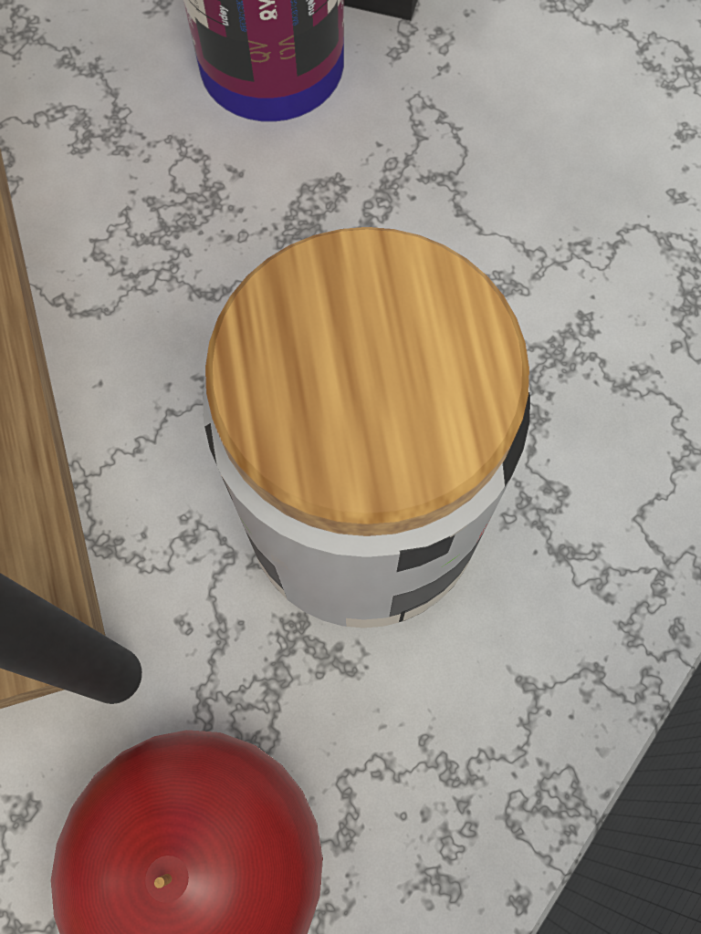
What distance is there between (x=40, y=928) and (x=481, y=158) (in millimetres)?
333

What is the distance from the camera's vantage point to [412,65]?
41.8 centimetres

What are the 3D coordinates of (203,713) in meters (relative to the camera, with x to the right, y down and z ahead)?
(-0.051, 0.086, 0.331)

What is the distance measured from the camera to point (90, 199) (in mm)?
398

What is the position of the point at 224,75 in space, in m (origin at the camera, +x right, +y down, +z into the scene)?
(-0.051, -0.160, 0.389)

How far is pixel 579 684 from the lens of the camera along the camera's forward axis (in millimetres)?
334

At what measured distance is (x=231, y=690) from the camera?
0.33 meters

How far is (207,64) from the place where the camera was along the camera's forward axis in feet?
1.28

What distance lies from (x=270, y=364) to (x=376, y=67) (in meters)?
0.25

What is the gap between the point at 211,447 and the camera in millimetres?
240

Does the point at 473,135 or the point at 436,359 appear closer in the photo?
the point at 436,359

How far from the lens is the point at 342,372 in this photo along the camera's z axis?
0.738ft

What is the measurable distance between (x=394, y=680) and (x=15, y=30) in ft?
1.08

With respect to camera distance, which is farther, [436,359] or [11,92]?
[11,92]

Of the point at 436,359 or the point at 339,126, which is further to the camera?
the point at 339,126

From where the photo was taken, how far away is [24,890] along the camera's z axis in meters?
0.31

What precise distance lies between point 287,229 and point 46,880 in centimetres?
25.7

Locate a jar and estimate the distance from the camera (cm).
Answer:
[366,419], 22.1 cm
